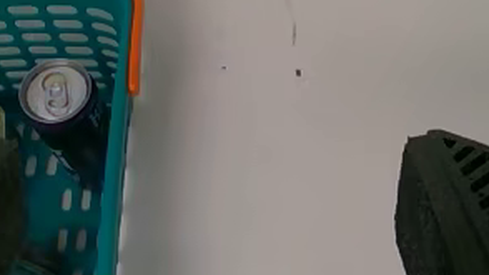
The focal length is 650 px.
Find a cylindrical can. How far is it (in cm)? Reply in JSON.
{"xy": [60, 100], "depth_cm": 48.3}
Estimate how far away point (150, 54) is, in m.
0.516
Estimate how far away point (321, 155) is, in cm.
47.3
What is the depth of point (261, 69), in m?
0.507
